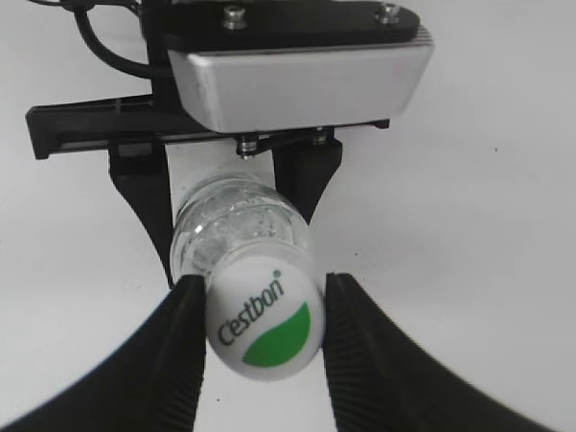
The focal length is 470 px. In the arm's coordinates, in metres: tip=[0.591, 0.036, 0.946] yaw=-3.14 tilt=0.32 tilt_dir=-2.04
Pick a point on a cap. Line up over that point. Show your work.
Cap: pixel (264, 326)
Spot straight below the gripper: (267, 310)
Error right in the image ≈ -0.001 m
Error up in the image ≈ -0.001 m
Image right, in the arm's axes = (cos(yaw), sin(yaw)) = (cos(-3.14), sin(-3.14)) = (-1.000, -0.002)
Image up, in the arm's axes = (-sin(yaw), cos(yaw)) = (0.002, -1.000)
Move = error right * image right + error up * image up = -0.001 * (-1.000, -0.002) + (-0.001) * (0.002, -1.000) = (0.001, 0.001) m
Goal = tip + move = (0.591, 0.036) + (0.001, 0.001) = (0.592, 0.037) m
Distance to move = sqrt(0.001^2 + 0.001^2) = 0.001 m
Already lined up (within 0.02 m)? 0.001 < 0.02, so yes
